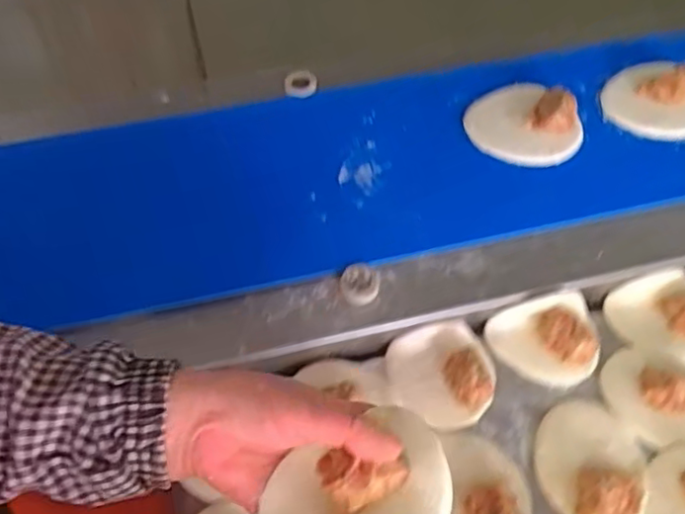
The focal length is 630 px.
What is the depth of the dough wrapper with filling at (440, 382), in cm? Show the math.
Edge pixels: (385, 373), (495, 373)
Real span ≈ 8.6 cm
Apparent span = 495 − 385 = 110 px
Depth = focal length × real span / apparent span = 630 × 8.6 / 110 = 49.3 cm
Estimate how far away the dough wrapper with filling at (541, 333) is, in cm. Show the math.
Edge pixels: (483, 337), (599, 337)
Real span ≈ 9.4 cm
Apparent span = 599 − 483 = 116 px
Depth = focal length × real span / apparent span = 630 × 9.4 / 116 = 51.1 cm
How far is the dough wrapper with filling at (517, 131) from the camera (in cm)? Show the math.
Edge pixels: (462, 125), (582, 125)
Real span ≈ 10.9 cm
Apparent span = 582 − 462 = 120 px
Depth = focal length × real span / apparent span = 630 × 10.9 / 120 = 57.2 cm
